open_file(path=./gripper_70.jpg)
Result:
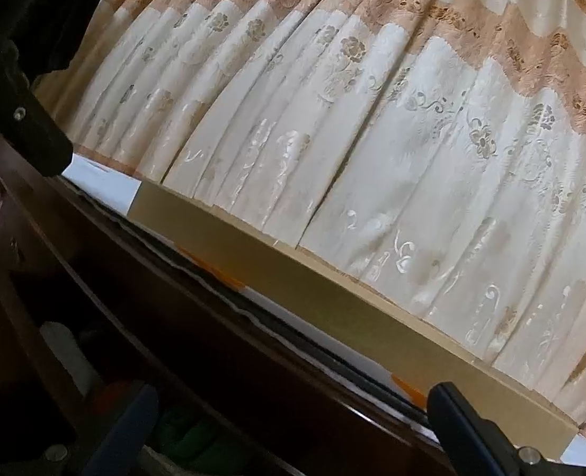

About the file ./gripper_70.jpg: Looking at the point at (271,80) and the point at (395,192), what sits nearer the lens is the point at (395,192).
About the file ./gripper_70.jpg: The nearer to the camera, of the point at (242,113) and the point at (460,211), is the point at (460,211).
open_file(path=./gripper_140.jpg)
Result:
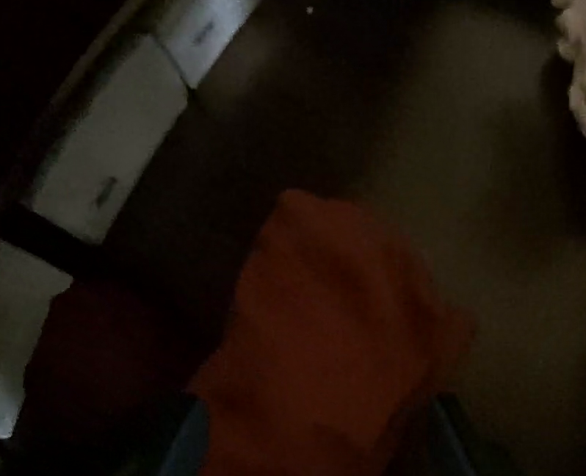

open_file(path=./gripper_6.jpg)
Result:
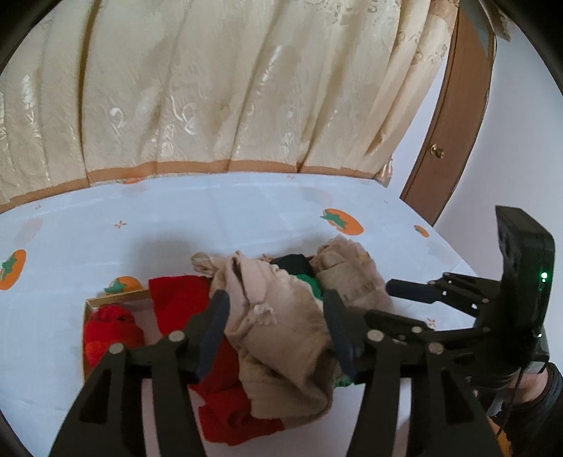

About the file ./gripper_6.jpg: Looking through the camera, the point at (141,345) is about 5.6 in away.
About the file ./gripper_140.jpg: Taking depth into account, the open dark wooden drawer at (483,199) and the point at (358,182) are 2.1 in apart.
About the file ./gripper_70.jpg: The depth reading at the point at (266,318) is 5.6 in.
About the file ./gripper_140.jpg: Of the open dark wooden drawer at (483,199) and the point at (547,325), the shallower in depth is the point at (547,325).
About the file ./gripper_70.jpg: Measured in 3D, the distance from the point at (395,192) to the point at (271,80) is 17.9 in.
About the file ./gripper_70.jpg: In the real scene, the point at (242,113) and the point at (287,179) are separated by 9.7 in, point to point.
